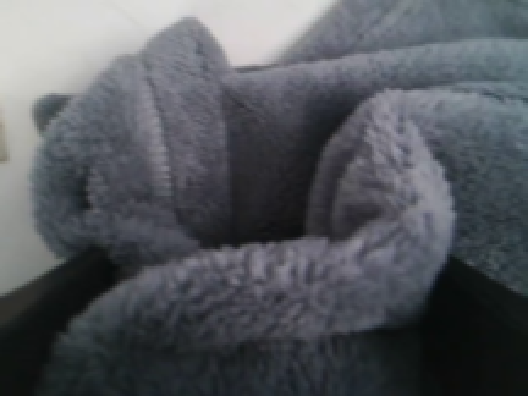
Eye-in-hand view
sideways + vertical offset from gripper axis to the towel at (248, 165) 0.3 in to the left; 0.9 in up
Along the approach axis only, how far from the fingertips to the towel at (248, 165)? 1.9 in
